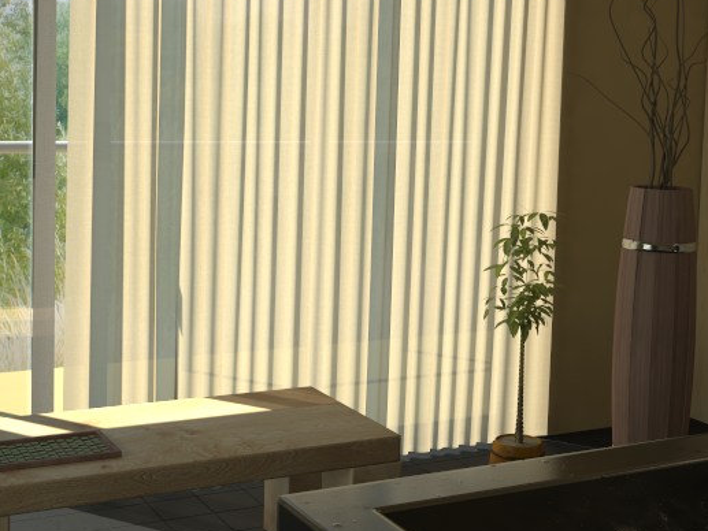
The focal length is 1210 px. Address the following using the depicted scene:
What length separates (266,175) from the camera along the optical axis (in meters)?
3.75

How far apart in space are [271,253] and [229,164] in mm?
319

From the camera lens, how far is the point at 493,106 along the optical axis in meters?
4.10

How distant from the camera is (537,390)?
14.4ft

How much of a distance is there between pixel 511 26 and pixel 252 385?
1482 mm

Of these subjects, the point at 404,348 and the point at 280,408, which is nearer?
the point at 280,408

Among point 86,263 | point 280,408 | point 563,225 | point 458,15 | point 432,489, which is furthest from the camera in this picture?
point 563,225

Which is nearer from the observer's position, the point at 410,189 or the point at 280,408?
the point at 280,408

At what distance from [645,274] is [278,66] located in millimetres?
1274

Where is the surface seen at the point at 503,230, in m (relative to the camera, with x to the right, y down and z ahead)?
(0.51, -0.12, 4.19)

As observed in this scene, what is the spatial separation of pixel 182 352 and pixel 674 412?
4.88 ft

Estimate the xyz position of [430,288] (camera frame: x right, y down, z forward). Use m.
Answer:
(0.26, 0.07, 4.09)

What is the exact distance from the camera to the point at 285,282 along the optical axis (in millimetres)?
3836

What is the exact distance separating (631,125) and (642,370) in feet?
3.84

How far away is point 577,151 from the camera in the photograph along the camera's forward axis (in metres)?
4.36

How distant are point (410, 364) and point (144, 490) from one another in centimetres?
151

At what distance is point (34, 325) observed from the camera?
3.70 metres

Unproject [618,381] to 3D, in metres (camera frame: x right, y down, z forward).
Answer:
(0.80, 0.35, 3.72)

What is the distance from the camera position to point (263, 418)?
3156mm

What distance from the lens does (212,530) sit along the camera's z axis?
3471 millimetres

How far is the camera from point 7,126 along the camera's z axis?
357 cm

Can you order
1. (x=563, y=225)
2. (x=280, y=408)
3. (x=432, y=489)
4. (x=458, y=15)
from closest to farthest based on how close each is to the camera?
(x=432, y=489)
(x=280, y=408)
(x=458, y=15)
(x=563, y=225)

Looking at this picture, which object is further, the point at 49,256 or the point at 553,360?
the point at 553,360
